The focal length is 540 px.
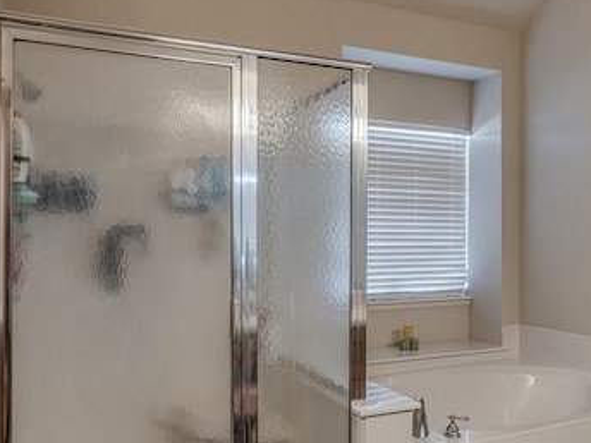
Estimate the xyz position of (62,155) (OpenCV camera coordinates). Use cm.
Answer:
(-68, -19, 159)

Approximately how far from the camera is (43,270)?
5.09ft

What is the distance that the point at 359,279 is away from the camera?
201 cm

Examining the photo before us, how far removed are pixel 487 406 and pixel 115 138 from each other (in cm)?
265

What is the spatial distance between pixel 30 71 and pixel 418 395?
249 centimetres

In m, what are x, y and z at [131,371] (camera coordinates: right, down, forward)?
(-0.51, 0.47, 1.65)

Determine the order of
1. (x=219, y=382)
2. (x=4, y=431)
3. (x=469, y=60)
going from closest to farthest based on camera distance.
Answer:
(x=4, y=431) < (x=219, y=382) < (x=469, y=60)

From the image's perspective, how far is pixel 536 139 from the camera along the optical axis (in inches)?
139

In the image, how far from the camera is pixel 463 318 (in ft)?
12.3

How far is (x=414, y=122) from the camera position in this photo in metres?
3.63

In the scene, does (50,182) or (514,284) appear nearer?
(50,182)

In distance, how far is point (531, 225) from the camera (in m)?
3.55

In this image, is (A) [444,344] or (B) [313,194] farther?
(A) [444,344]

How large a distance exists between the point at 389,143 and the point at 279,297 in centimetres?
203

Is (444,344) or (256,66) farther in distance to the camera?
(444,344)

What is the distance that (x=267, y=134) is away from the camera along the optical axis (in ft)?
6.13

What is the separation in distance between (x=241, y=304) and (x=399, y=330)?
1.95 meters

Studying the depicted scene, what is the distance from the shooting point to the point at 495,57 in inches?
141

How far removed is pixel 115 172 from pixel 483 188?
277 centimetres

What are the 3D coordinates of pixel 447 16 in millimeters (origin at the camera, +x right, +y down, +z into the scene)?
(914, -1231, 3390)

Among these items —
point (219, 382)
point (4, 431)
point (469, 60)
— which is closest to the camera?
point (4, 431)

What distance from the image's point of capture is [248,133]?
182 cm

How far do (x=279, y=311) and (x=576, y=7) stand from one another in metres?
2.69
